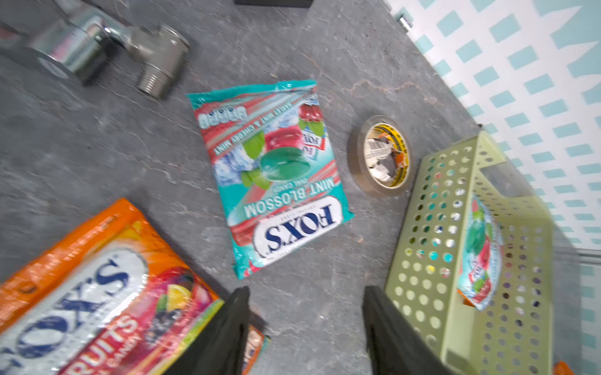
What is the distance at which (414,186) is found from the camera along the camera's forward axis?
313 millimetres

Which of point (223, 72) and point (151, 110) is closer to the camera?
point (151, 110)

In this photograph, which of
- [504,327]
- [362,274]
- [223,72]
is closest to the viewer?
[223,72]

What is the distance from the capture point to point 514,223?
0.350m

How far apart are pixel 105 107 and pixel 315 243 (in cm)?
21.7

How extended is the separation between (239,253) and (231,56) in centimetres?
18.5

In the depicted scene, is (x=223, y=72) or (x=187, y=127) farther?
(x=223, y=72)

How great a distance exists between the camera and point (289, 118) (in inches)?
8.54

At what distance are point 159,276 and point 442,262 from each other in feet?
0.832

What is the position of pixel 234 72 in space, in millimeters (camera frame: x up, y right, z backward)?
(106, -72, -218)

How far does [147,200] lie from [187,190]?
0.095ft

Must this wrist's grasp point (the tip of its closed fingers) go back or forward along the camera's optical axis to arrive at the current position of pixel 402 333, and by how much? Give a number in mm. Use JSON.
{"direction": "back", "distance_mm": 29}

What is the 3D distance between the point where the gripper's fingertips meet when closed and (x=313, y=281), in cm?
13.8

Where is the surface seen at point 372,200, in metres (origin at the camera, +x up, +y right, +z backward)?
(-0.023, 0.091, -0.275)

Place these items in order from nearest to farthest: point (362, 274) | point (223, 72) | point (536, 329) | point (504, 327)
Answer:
point (223, 72) → point (362, 274) → point (536, 329) → point (504, 327)

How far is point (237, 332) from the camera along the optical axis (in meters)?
0.082

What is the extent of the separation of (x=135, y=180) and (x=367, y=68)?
307 millimetres

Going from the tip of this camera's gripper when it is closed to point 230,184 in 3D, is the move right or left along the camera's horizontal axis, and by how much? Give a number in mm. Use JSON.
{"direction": "left", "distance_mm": 63}

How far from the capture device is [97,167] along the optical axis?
6.27 inches

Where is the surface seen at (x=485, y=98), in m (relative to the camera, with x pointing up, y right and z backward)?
(0.157, 0.369, -0.427)

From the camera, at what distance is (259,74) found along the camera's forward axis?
0.755 ft

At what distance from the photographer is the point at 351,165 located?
26.0 cm

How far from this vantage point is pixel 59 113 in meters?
0.154

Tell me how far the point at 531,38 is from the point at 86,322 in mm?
607

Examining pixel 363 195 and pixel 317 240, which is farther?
pixel 363 195

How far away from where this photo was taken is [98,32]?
15.3 centimetres

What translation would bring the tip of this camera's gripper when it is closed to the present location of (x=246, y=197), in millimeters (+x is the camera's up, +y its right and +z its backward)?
(37, -51, -91)
